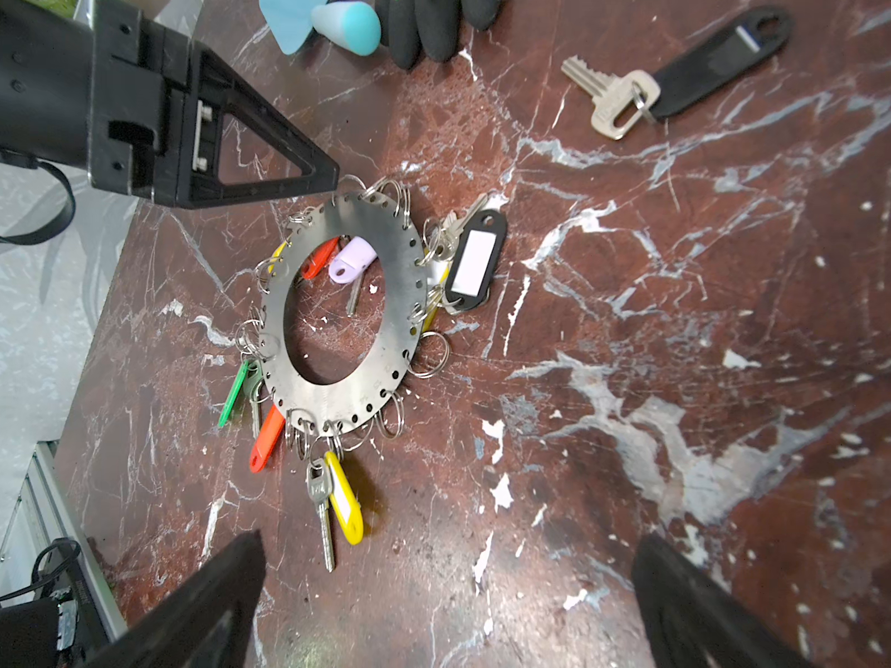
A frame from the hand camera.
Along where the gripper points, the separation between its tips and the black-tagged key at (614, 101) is 12.2 cm.
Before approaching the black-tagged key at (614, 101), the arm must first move 7.5 cm to the right and 9.9 cm up.
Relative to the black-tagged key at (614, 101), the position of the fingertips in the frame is lower.
